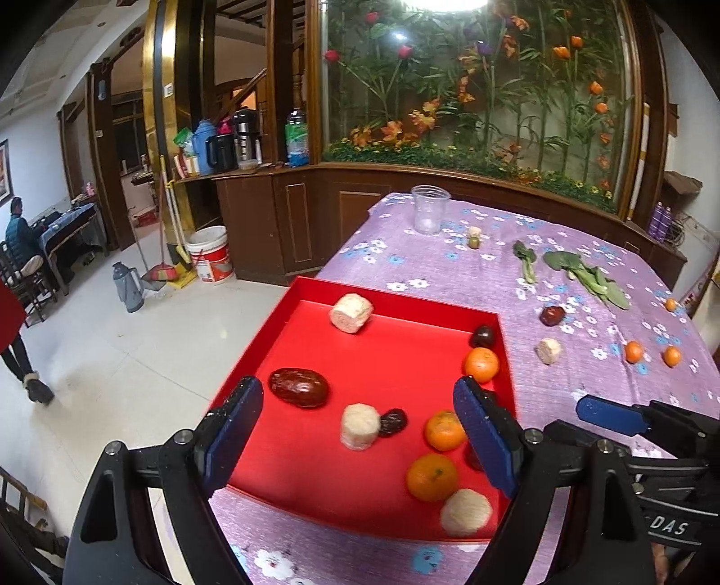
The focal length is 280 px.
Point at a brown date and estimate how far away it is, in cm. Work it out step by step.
Location: (298, 386)
Endpoints: (296, 405), (301, 368)
Size in the image = √((301 − 296)² + (405 − 368)²) = 37 px
True size ≈ 3.0 cm
Distance = focal length × true size ÷ size in the image = 280 × 3.0 ÷ 37 = 22.7 cm
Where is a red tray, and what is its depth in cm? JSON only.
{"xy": [403, 360], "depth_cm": 26.8}
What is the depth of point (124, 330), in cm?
134.7
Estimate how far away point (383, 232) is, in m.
0.51
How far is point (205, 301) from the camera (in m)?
1.59
